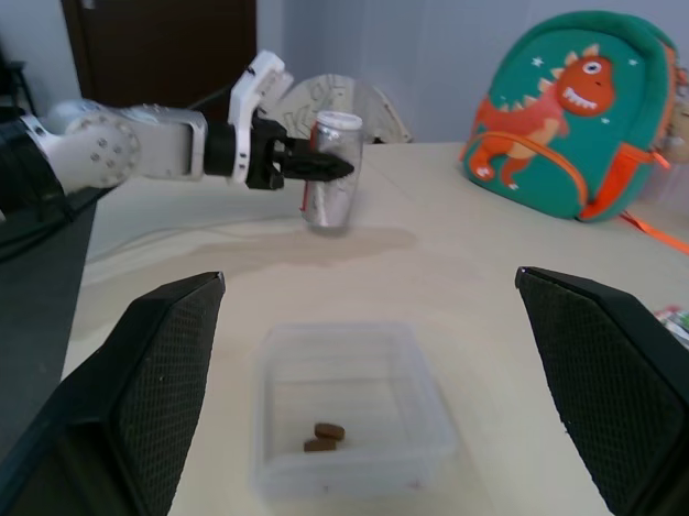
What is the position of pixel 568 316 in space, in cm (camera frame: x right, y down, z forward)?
(4.2, 1.1, 8.2)

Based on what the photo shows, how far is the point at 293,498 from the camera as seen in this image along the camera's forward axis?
224 millimetres

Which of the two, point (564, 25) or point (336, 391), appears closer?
point (336, 391)

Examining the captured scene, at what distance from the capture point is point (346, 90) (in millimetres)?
1388

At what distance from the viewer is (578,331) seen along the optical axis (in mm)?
79

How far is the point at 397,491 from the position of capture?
0.237 metres

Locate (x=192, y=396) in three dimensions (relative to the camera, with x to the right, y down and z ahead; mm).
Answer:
(-28, 25, 79)

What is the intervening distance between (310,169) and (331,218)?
63mm

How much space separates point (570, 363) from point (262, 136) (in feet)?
1.182

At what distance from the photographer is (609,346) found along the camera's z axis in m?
0.070

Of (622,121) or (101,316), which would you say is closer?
(101,316)

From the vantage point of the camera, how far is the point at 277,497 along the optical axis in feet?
0.735

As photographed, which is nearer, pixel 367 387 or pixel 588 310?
pixel 588 310

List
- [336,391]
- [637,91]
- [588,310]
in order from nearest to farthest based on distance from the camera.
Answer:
[588,310] < [336,391] < [637,91]

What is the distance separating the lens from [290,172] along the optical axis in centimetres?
41.6

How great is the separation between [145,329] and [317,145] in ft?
1.246

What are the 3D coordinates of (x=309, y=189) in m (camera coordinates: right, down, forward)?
(-0.035, -0.071, 0.450)

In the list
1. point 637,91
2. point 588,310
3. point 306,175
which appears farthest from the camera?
point 637,91

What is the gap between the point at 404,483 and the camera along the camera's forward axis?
0.782 ft

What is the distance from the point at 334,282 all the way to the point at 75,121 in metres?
0.240

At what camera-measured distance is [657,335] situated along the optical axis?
2.62 inches

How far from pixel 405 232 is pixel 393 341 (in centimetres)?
20.8
